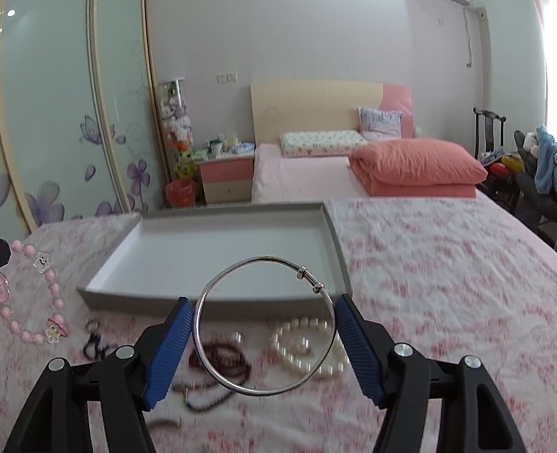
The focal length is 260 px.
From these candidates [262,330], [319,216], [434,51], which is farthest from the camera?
[434,51]

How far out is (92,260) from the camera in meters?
0.36

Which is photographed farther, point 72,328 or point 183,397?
point 72,328

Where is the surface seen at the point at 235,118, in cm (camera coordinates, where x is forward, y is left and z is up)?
(213.9, 37.9, 96.7)

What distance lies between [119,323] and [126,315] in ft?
0.05

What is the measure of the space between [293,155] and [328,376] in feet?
5.73

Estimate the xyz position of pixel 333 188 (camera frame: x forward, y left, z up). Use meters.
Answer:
(1.338, -0.291, 0.201)

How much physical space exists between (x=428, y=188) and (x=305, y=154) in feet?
3.10

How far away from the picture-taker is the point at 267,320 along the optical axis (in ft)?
0.82

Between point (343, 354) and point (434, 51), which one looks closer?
point (343, 354)

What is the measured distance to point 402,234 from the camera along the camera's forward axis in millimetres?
374

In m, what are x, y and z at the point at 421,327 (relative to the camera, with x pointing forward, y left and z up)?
(0.222, -0.150, -0.103)

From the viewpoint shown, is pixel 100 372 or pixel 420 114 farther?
pixel 420 114

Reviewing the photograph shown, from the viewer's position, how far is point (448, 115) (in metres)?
2.12

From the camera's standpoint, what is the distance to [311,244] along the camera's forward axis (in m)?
0.36

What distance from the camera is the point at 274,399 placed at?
175 millimetres

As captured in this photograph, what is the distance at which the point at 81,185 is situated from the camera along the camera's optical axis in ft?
3.66

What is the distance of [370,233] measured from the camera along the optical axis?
1.252 ft

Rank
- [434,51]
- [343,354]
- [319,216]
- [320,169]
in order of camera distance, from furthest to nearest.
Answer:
[434,51]
[320,169]
[319,216]
[343,354]

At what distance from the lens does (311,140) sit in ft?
6.21

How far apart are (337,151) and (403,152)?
0.71 meters

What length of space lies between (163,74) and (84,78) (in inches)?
39.18

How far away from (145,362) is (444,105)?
300.2cm
